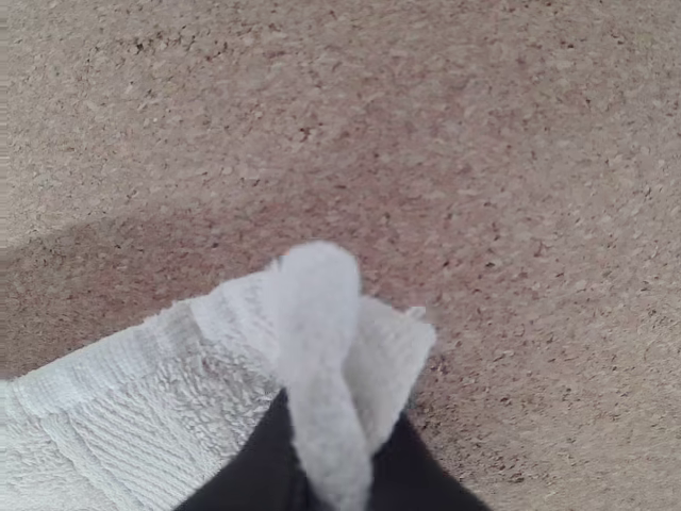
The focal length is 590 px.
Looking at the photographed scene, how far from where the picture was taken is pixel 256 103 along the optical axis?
0.094 metres

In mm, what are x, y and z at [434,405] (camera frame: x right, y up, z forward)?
(16, -25, 103)

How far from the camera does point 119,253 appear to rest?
4.06 inches

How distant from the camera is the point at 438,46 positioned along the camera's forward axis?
0.089 metres

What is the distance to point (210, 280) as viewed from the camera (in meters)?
0.102

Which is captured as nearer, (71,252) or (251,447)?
(251,447)

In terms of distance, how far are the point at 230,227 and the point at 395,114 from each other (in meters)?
0.034

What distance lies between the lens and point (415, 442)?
0.230 ft

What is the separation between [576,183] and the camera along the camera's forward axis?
3.62 inches

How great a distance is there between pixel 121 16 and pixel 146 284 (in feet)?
0.170

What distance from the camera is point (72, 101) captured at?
97mm

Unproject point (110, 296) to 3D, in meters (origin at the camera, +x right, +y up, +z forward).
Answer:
(-0.046, -0.005, 0.105)

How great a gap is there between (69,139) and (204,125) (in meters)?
0.029

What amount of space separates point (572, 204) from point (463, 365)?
0.034m

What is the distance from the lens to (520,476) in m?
0.105

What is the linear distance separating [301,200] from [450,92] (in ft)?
0.101

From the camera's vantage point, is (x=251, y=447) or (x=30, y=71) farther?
(x=30, y=71)

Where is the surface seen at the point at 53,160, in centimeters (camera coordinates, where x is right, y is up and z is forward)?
(-5.8, 2.1, 10.0)

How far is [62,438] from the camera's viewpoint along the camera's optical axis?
0.112 meters

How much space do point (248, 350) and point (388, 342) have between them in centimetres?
2.5
